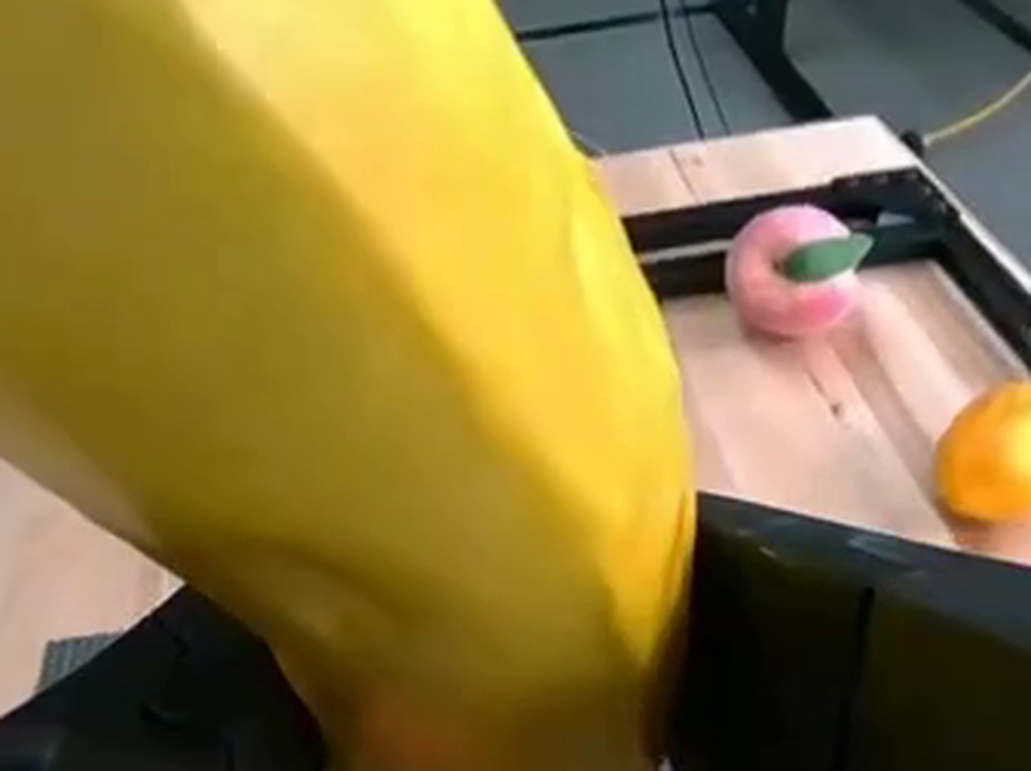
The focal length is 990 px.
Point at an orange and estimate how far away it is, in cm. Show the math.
Location: (1008, 451)
Edges: (1012, 383), (1012, 524)
Span in pixels = 524 - 383 = 141 px
True span ≈ 6.7 cm
Distance = focal length × true span / span in pixels = 990 × 6.7 / 141 = 47.0 cm
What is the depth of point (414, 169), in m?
0.060
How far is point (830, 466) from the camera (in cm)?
52.3
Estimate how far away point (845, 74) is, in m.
2.500
